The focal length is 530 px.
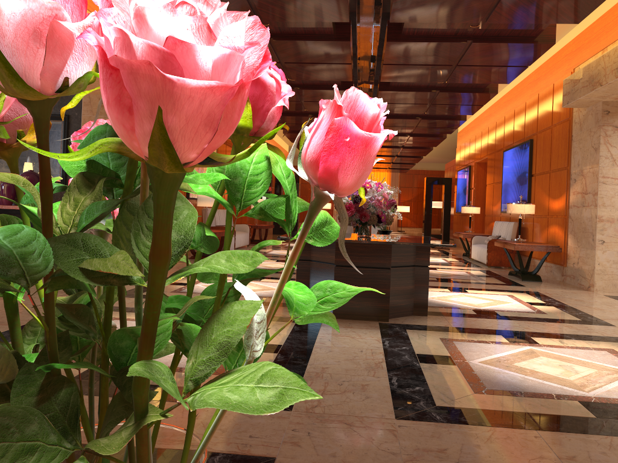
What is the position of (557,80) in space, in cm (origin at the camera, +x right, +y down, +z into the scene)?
(435, -228, 938)

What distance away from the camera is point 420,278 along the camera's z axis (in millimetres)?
5271

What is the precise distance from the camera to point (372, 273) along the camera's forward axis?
4.92 metres

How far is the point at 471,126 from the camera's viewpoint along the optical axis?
16728 millimetres

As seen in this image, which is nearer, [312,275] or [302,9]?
[312,275]

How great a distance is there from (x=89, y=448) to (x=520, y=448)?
2.47 metres

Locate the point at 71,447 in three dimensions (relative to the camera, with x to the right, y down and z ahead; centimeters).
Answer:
(-11, 11, 26)

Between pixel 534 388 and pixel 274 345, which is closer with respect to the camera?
pixel 534 388

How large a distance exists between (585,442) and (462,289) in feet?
16.6

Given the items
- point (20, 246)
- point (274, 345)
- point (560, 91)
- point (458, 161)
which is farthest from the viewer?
point (458, 161)

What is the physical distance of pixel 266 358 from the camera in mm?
3543

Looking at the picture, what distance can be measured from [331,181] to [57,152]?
10.6m

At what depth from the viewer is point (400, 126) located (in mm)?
13929

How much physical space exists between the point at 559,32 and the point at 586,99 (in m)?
2.08

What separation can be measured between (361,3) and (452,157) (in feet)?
71.3

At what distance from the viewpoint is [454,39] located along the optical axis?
23.0 feet

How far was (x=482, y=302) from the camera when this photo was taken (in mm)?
6243

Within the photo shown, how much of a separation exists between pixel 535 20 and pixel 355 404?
519 cm

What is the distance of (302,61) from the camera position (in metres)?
8.23

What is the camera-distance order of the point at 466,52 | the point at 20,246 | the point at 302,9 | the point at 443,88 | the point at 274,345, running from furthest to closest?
1. the point at 443,88
2. the point at 466,52
3. the point at 302,9
4. the point at 274,345
5. the point at 20,246

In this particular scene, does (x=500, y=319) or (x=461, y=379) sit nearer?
(x=461, y=379)

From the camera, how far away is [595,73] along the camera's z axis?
7.06 metres

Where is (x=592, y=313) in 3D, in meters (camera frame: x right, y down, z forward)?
(3.10, 1.13, 5.85)
